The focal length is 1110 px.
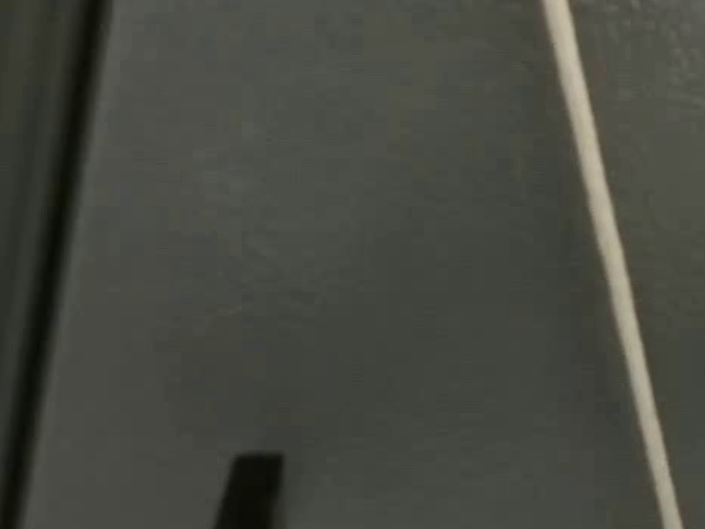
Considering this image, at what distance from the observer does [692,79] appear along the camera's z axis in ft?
0.50

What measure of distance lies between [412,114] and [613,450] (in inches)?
2.31

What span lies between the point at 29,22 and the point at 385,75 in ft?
0.16

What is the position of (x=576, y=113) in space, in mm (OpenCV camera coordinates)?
(31, -21, 155)

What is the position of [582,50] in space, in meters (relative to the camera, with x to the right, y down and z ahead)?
(0.031, -0.029, 0.153)

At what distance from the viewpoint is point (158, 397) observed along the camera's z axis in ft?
0.54

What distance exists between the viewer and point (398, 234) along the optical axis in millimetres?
158

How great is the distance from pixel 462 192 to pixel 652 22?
0.03 m

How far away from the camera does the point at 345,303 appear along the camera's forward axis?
0.527 ft

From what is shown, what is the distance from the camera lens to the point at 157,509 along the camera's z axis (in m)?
0.17

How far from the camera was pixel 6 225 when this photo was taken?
160 mm

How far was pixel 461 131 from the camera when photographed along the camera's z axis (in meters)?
0.15

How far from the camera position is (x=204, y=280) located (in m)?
0.16
